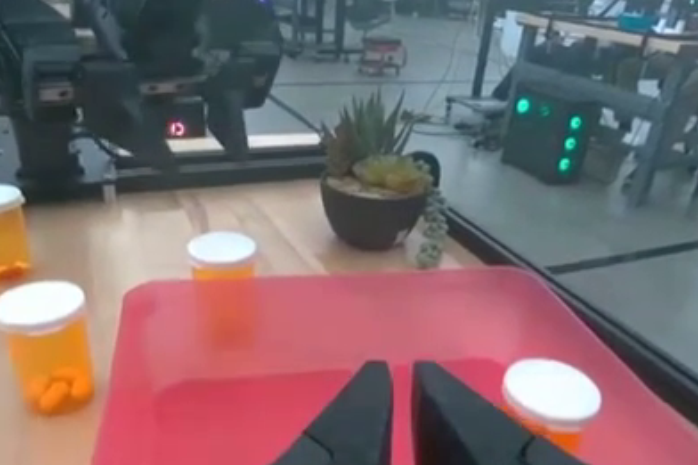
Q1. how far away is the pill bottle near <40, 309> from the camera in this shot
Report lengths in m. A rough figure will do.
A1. Estimated at 0.30 m.

